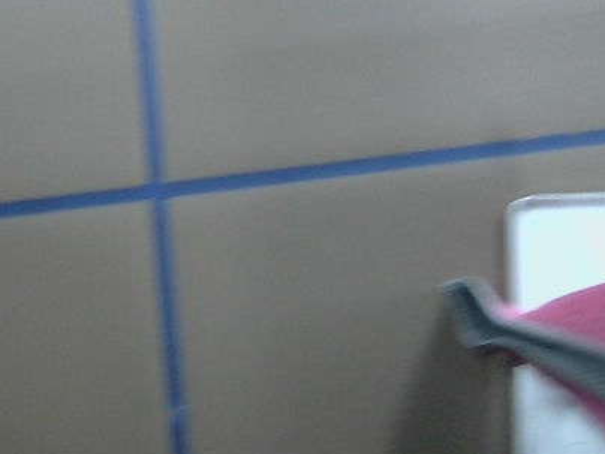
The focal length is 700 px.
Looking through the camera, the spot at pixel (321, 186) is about 418 millimeters away.
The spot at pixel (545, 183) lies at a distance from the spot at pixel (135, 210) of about 245 millimeters.
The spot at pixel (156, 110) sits 411 millimeters from the camera.
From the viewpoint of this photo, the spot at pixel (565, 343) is 403 millimeters away.
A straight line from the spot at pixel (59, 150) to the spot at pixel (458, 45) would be 249 millimeters long.
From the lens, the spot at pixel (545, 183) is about 426 millimeters away.
